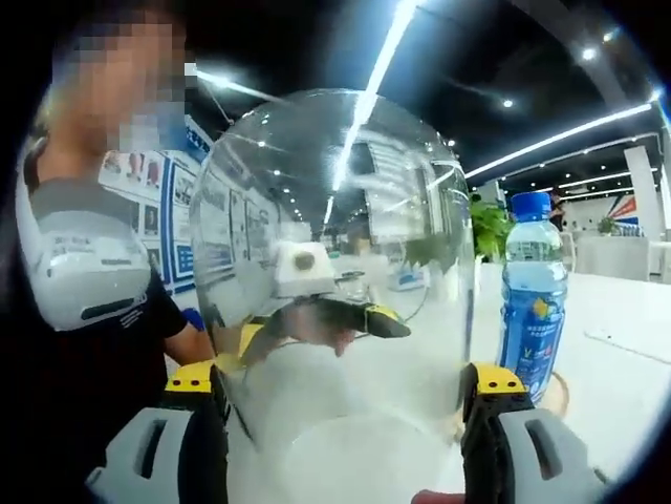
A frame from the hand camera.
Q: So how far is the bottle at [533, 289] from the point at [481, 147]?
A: 423.7 cm.
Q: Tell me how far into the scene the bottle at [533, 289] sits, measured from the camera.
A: 12.7 cm.
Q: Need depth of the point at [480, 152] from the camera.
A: 322.2 cm.
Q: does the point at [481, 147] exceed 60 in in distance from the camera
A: Yep.
